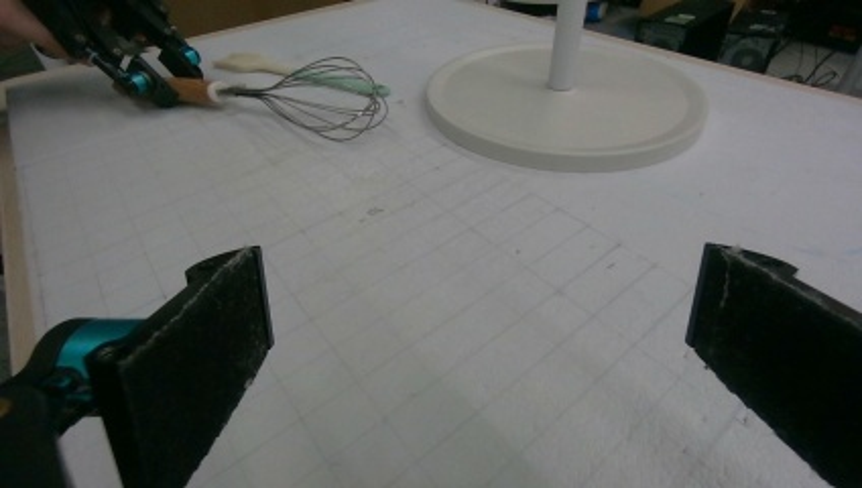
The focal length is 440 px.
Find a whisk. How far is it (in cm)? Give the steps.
Pixel: (334, 110)
Opposite edges: (179, 98), (383, 98)
Span in pixels = 383 - 179 = 204 px
True span ~ 17.1 cm
Depth = focal length * true span / span in pixels = 440 * 17.1 / 204 = 36.9 cm
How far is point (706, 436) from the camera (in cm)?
14.9
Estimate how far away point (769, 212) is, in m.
0.236
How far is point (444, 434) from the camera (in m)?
0.154
